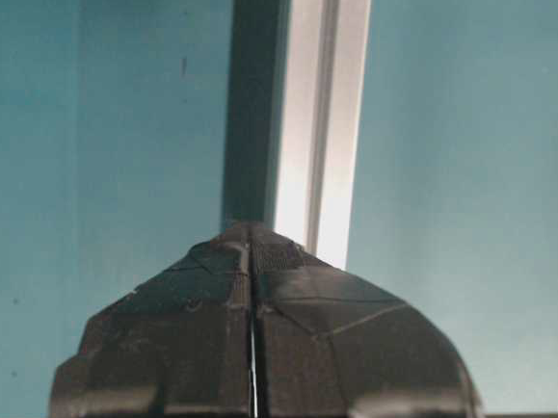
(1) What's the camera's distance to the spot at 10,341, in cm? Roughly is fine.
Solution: That's 31 centimetres.
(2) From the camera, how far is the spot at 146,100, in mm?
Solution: Looks like 290 millimetres.
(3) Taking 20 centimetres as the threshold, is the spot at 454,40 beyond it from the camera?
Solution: yes
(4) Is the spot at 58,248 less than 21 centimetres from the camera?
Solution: no
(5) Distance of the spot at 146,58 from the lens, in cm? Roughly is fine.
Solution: It's 29 centimetres away.
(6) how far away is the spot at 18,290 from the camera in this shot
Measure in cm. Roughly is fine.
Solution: Looks like 30 centimetres.
